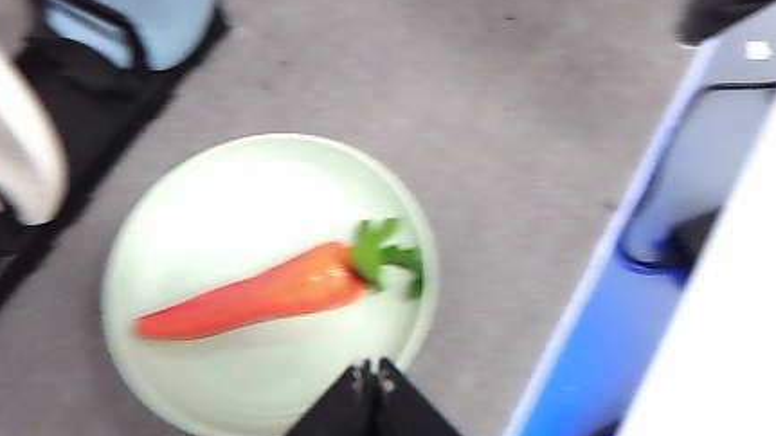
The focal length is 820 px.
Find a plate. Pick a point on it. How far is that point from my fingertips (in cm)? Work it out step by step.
Where the fingertips would meet: pixel (371, 386), depth ≈ 13.3 cm
Plate: pixel (256, 200), depth ≈ 53.2 cm
Forward = object depth - fingertip depth = 53.2 - 13.3 = 39.9 cm
Right of the fingertips ≈ -7.5 cm
Down from the fingertips ≈ -4.0 cm
Total distance = √(forward² + right² + down²) = √(39.9² + (-7.5)² + (-4.0)²) = 40.8 cm
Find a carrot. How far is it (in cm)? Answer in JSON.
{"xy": [328, 274], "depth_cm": 47.7}
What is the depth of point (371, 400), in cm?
11.4
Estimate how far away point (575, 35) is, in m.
0.574
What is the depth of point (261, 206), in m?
0.531
